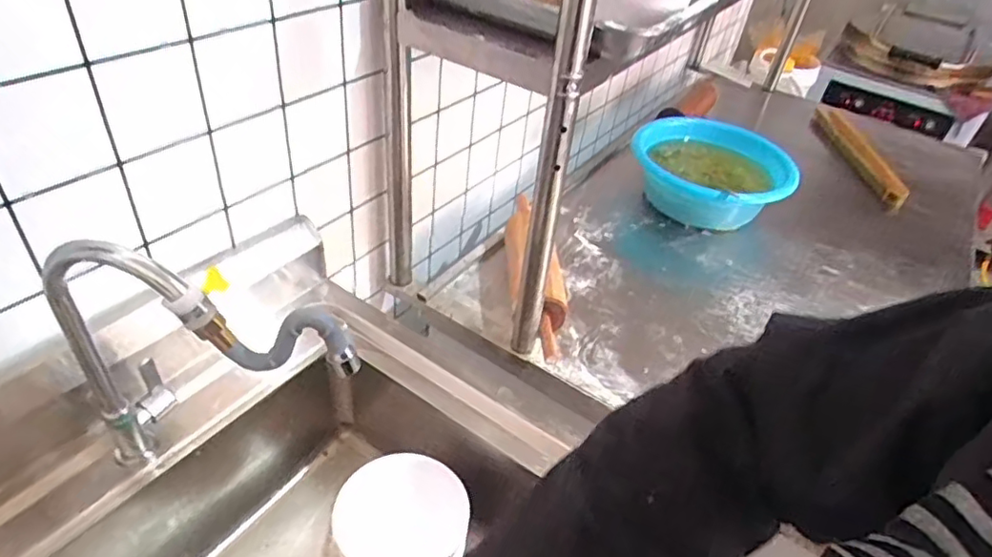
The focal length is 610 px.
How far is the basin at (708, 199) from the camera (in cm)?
132.2
